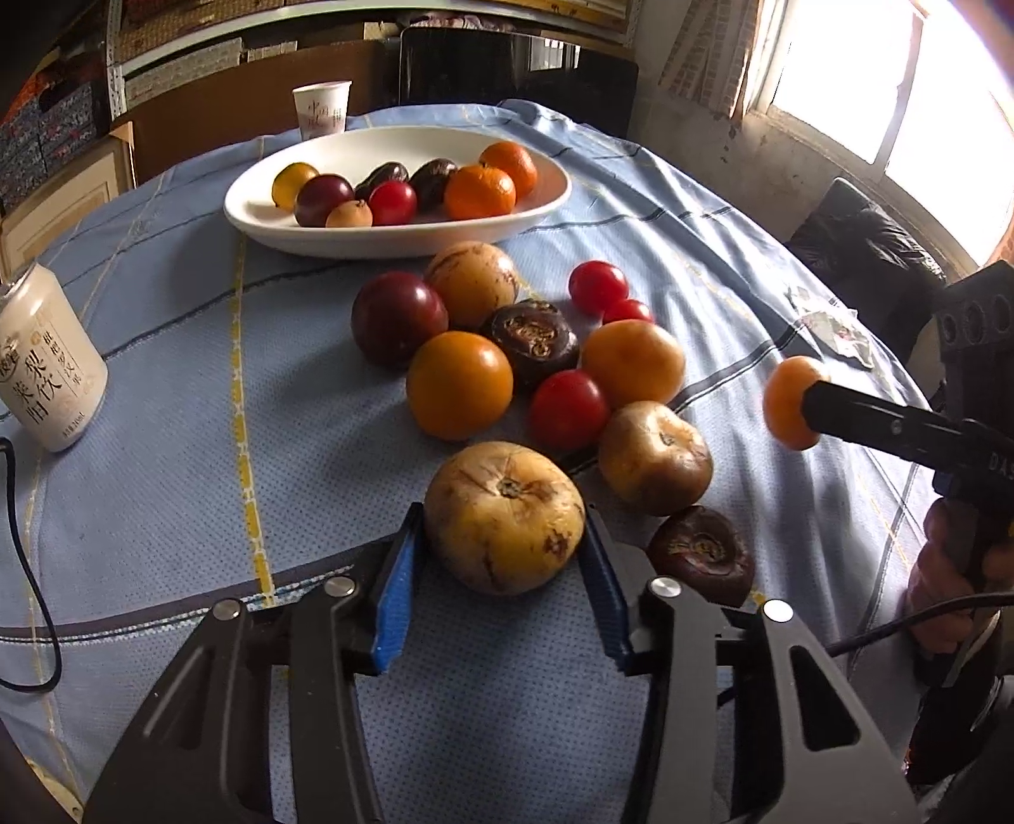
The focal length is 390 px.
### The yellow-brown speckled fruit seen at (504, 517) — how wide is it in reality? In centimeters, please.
approximately 4.4 cm

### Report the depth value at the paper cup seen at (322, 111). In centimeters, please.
approximately 30.8 cm

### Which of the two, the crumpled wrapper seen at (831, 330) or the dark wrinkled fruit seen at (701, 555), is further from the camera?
the crumpled wrapper

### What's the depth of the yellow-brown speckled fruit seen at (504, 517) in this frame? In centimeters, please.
approximately 9.5 cm

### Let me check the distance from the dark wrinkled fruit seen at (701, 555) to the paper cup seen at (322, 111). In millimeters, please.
approximately 519 mm

